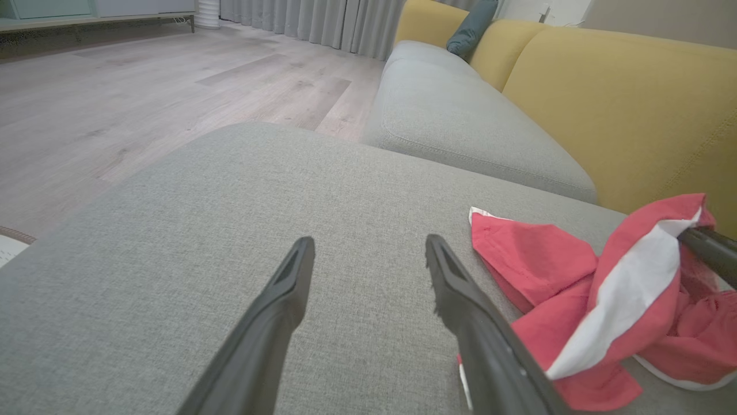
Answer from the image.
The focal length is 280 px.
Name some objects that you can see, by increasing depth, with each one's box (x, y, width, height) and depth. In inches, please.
- dark teal pillow: [446, 0, 52, 59]; 80.8 in
- gray curtain: [221, 0, 257, 60]; 127.9 in

